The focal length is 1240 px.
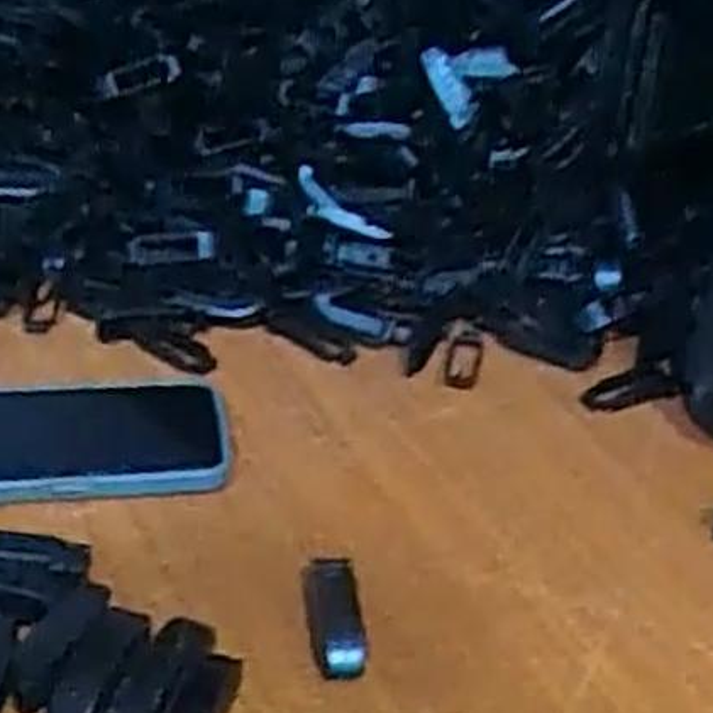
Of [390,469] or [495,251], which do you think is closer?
[390,469]

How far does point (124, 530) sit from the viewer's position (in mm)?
504

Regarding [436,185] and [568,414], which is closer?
[568,414]

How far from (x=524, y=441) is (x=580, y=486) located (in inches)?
1.69

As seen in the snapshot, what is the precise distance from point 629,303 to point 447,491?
0.19m

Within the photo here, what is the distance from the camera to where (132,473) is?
526 mm

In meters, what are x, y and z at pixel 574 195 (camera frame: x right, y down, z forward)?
(0.135, -0.099, 0.760)

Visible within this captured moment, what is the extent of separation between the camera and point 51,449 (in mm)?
533

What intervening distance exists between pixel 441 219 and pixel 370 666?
1.087 ft

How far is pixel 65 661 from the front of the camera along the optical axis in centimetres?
42.5

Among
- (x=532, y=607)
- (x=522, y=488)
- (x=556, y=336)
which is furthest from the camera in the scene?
(x=556, y=336)

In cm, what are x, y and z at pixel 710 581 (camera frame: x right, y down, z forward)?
(14.8, 9.4, 51.3)

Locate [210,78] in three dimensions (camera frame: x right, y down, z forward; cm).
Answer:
(-9.2, -17.6, 78.7)

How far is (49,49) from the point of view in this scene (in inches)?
28.52

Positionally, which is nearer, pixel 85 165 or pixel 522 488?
pixel 522 488

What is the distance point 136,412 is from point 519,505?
0.18m

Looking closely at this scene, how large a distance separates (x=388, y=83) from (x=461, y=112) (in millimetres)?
52

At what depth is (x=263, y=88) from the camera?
80.3cm

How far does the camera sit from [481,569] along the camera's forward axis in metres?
0.50

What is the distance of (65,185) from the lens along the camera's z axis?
27.50 inches

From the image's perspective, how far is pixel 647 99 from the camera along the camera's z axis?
0.80 meters

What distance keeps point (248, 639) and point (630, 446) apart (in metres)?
0.24

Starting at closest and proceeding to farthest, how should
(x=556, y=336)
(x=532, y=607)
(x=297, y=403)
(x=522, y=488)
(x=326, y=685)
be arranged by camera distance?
(x=326, y=685), (x=532, y=607), (x=522, y=488), (x=297, y=403), (x=556, y=336)
